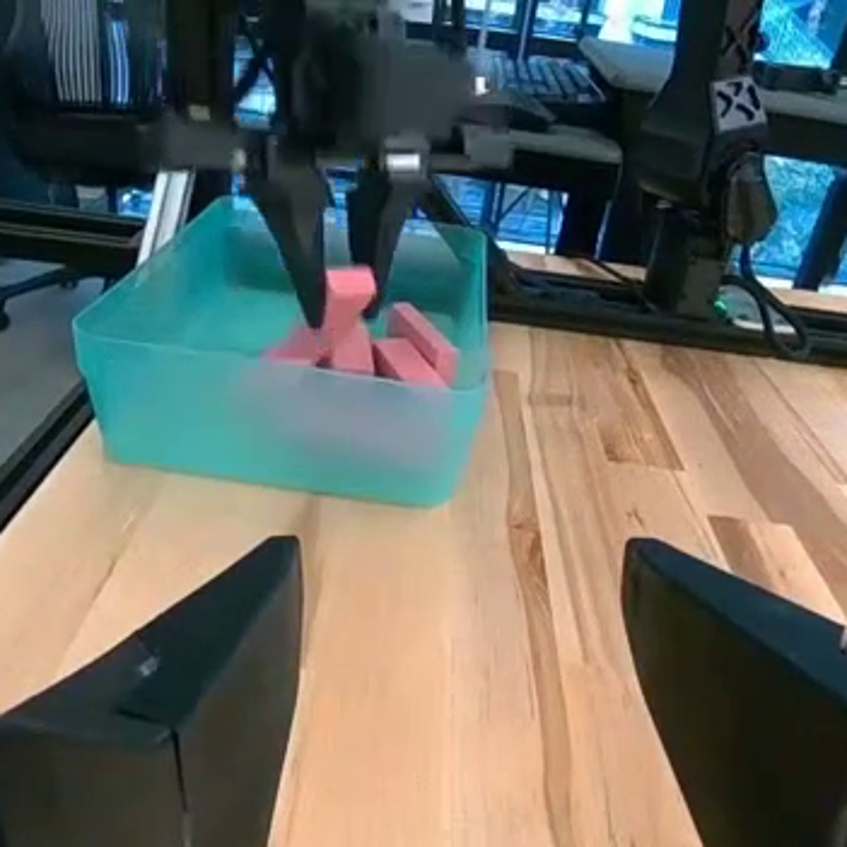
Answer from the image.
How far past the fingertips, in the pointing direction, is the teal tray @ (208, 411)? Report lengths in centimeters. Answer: Roughly 23.4 cm.
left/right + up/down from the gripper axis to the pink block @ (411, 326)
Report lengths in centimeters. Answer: 1.0 cm left, 5.3 cm down.
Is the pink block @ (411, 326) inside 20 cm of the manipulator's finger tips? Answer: Nope.
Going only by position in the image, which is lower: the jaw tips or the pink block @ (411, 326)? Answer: The jaw tips.
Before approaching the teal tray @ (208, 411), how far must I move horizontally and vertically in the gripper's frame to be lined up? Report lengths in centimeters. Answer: 10.0 cm left, 5.7 cm down.
